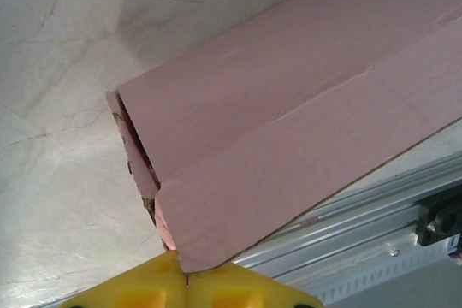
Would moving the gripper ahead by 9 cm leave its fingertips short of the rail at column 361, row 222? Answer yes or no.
yes
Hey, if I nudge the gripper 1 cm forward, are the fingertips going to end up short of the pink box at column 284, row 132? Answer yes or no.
yes
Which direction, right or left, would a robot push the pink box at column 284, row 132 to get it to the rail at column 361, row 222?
right
